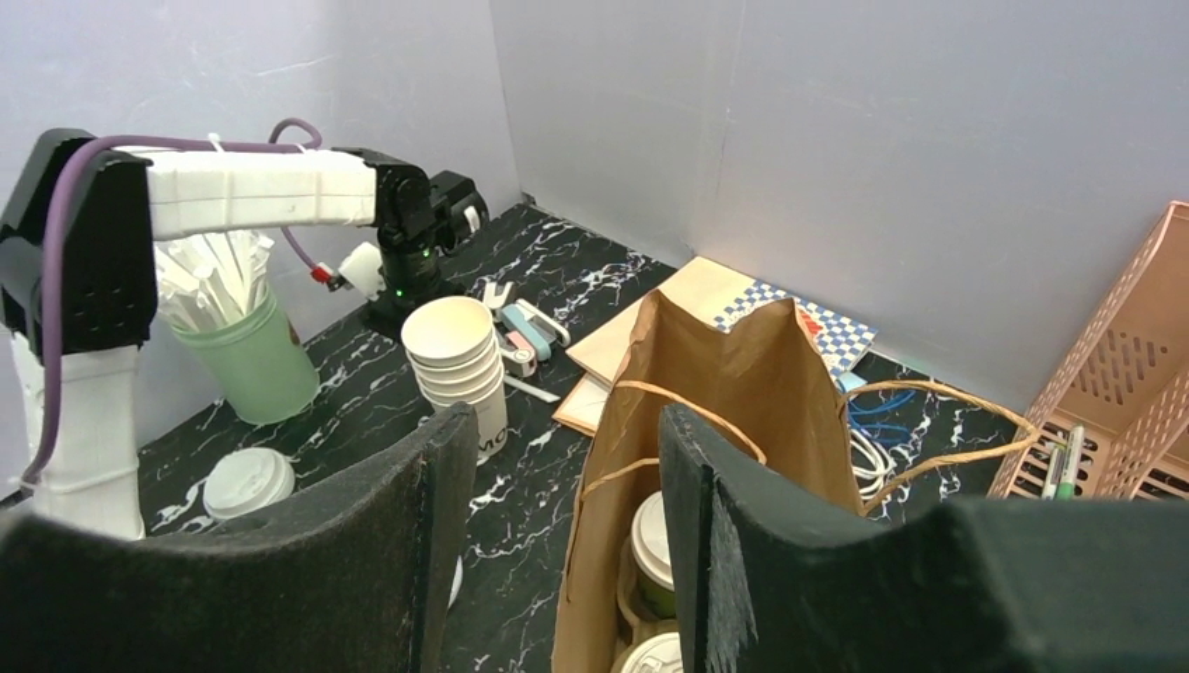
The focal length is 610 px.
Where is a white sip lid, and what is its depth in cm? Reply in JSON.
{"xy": [649, 533], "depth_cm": 47.1}
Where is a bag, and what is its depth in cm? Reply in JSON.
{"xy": [749, 377], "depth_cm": 41.6}
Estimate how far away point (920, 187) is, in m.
0.647
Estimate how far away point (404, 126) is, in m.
0.875
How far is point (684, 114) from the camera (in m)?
0.790
